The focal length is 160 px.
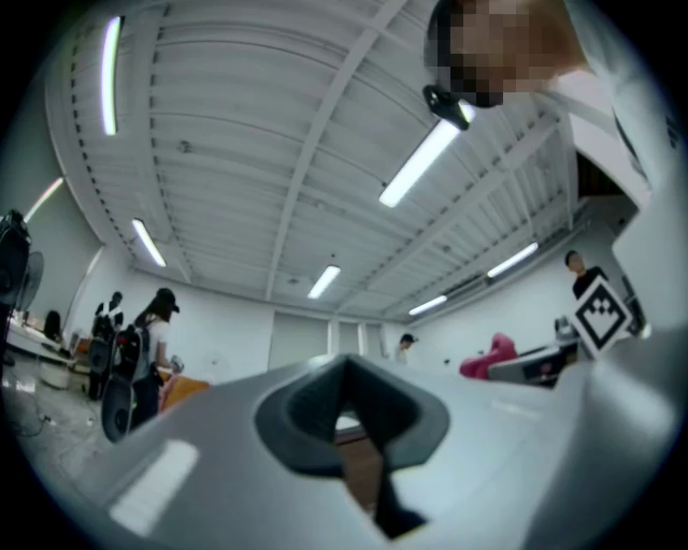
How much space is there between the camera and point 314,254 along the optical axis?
2.608 m

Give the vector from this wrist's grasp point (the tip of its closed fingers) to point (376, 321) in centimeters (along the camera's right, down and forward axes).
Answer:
(102.5, 144.8, 493.1)

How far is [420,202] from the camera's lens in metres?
1.828

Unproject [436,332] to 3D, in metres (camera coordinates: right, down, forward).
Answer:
(2.962, 1.840, 4.620)

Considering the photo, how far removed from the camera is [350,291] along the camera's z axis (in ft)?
12.456

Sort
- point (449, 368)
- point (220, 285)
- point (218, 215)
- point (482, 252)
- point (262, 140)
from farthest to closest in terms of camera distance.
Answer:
point (449, 368) > point (220, 285) > point (482, 252) > point (218, 215) > point (262, 140)

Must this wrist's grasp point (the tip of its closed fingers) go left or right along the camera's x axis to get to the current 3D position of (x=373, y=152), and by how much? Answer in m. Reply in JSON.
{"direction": "right", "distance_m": 0.270}

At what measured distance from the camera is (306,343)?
12.516ft

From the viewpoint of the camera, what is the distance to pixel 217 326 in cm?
292.0

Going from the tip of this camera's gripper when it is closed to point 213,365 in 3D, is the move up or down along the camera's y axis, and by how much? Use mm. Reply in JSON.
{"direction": "down", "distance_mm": 1712}

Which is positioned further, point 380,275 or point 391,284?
point 391,284

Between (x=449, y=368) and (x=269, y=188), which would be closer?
(x=269, y=188)

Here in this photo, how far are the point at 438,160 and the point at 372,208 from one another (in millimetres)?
934

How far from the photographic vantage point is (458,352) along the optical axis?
150.89 inches

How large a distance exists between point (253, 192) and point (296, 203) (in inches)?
20.69

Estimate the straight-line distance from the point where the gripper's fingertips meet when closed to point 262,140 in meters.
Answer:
1.841

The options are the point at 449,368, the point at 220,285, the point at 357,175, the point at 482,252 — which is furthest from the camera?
the point at 449,368

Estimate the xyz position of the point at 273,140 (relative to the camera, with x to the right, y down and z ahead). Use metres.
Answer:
(-0.659, -1.256, 1.163)

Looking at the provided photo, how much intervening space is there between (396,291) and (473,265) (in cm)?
186.1

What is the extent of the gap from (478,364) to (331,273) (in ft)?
7.706

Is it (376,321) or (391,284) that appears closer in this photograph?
(391,284)

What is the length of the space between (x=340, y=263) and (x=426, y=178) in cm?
186.5

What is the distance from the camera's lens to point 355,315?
188.11 inches

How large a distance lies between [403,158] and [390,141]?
0.227m

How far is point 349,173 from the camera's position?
4.966 ft

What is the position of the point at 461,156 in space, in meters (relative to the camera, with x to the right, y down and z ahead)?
(1.265, -1.294, 1.280)

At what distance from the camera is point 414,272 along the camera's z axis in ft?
10.485
